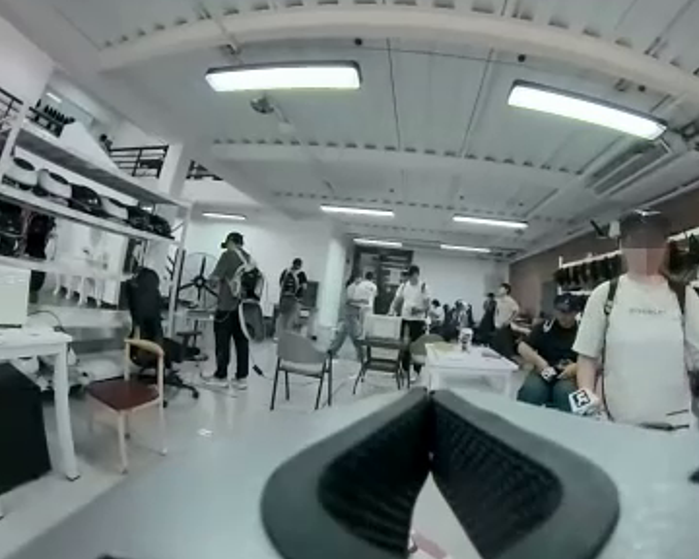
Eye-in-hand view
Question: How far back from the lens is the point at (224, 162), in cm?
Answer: Roughly 417.6 centimeters from the viewpoint.

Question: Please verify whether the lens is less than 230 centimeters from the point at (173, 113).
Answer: no

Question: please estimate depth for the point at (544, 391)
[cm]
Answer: That's 179.0 centimeters.

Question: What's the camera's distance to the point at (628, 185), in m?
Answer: 2.192 meters or so.

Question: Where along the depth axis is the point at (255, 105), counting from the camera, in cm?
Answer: I'd estimate 215.2 centimeters.

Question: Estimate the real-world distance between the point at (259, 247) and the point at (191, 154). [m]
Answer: Just about 1.962 meters.

